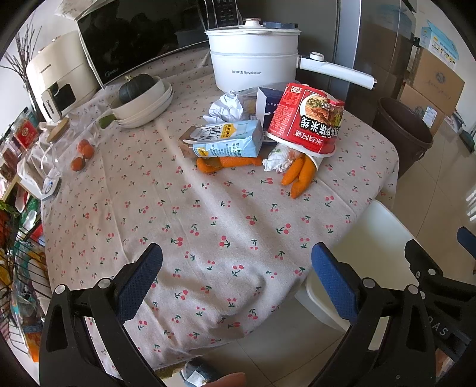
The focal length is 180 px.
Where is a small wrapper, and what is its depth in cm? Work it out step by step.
Location: (277, 156)
Edge pixels: (271, 151), (289, 167)
Size in the image = √((289 - 271)² + (167 - 151)²) = 24 px
Actual size ≈ 3.5 cm
Depth = focal length × actual size / size in the image = 180 × 3.5 / 24 = 26.2 cm
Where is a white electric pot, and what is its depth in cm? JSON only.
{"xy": [253, 62], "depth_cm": 31.5}
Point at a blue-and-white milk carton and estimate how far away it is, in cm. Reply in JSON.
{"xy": [226, 140], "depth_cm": 23.6}
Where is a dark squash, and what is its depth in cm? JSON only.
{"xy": [136, 89], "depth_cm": 33.9}
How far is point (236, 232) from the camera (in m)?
0.220
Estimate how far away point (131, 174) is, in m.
0.306
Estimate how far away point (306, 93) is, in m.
0.197
